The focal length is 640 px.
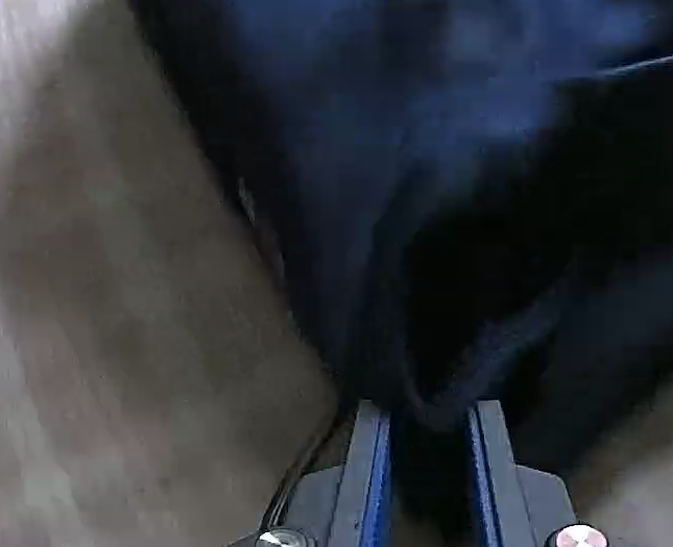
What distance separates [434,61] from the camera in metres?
0.178

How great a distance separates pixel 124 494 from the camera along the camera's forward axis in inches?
6.64

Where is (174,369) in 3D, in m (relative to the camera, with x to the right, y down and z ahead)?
(-0.048, 0.028, 0.184)

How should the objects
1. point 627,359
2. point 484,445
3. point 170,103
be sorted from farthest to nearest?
point 170,103 > point 627,359 > point 484,445

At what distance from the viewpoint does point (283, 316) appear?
0.633ft

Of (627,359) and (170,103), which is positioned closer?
(627,359)

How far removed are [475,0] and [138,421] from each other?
165 mm

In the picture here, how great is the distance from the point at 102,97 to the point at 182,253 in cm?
7.1

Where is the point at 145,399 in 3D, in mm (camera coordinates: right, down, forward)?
(-56, 36, 180)

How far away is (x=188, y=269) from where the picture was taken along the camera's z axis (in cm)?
19.6

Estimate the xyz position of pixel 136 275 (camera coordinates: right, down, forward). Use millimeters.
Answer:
(-62, 1, 194)

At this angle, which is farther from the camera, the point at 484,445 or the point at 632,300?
the point at 632,300

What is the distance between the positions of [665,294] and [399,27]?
0.113 metres

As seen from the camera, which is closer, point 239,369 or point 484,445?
point 484,445

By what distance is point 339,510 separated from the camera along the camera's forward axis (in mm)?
87

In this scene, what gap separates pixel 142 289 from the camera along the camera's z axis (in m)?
0.192

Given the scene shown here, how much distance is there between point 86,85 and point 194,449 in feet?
0.449

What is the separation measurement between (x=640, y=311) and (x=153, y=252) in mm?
147

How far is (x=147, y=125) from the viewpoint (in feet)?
0.706

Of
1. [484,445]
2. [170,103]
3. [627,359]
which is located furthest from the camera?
[170,103]

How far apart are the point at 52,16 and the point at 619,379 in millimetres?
248

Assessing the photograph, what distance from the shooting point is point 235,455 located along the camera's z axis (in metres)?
0.176

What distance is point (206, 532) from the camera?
0.167m
